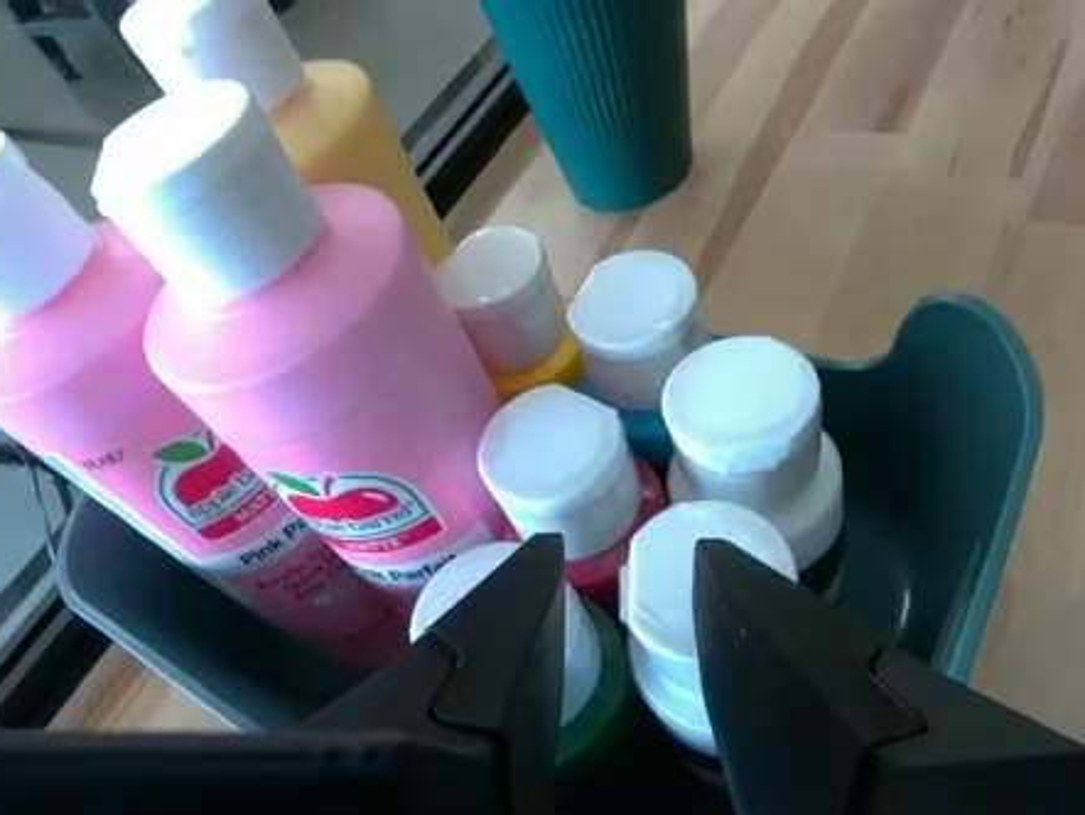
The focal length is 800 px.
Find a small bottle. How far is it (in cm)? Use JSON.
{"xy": [305, 342], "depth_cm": 12.1}
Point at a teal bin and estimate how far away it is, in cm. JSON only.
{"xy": [934, 406], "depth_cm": 17.9}
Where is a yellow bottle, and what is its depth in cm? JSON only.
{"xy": [497, 281], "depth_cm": 17.4}
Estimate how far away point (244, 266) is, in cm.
11.9
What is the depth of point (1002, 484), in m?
0.142
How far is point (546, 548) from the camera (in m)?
0.100
